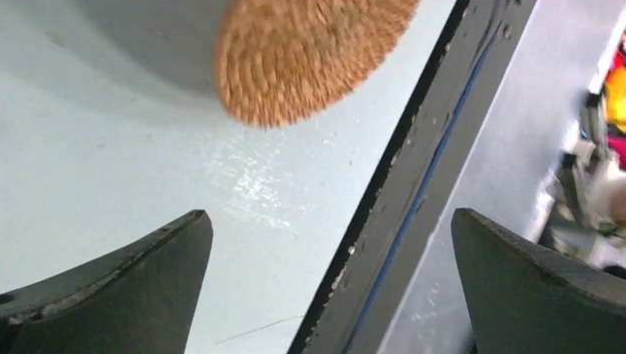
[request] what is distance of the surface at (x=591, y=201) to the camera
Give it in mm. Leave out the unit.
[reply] 909
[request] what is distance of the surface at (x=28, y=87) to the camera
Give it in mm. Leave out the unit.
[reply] 150
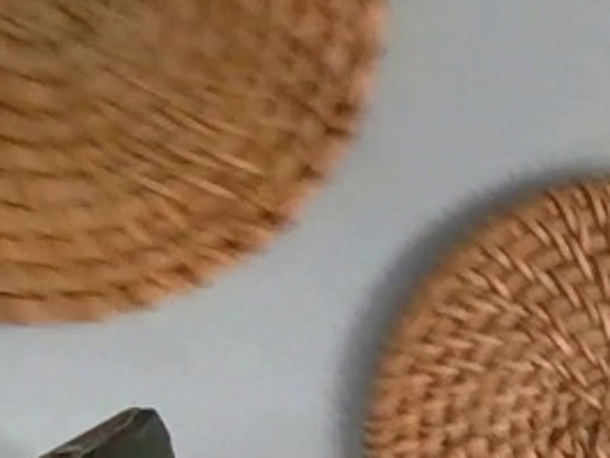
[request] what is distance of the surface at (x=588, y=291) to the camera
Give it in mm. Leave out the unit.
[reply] 192
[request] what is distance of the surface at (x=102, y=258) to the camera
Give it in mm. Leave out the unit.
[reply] 169
